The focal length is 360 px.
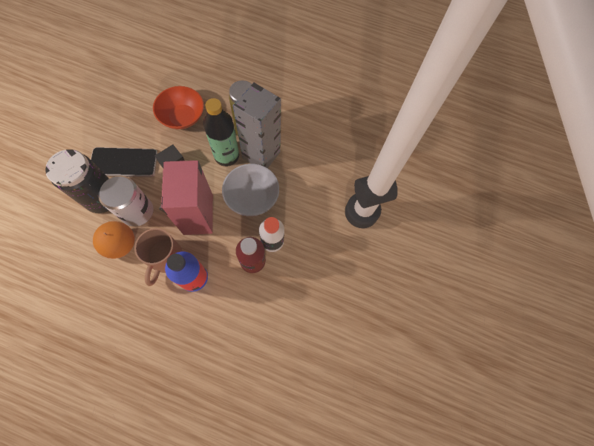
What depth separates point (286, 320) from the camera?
74.6 cm

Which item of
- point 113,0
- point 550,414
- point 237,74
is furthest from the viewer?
point 113,0

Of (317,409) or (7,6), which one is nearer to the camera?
(317,409)

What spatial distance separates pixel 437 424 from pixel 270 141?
2.180 ft

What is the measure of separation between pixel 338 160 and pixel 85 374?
70.7cm

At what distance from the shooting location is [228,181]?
0.808 m

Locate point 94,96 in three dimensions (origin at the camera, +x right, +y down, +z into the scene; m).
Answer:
(-0.514, -0.322, 0.905)

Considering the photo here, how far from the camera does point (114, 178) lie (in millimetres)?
715

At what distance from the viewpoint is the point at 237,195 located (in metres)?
0.830

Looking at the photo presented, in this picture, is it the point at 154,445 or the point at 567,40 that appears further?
the point at 154,445

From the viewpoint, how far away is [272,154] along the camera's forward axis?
83.6 centimetres

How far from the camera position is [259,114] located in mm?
673

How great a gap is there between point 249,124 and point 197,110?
0.264 metres

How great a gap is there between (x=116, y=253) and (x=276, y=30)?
2.412 feet

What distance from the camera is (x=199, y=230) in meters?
0.771

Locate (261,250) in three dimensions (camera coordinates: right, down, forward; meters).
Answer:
(-0.069, 0.055, 0.698)

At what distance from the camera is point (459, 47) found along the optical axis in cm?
36.4
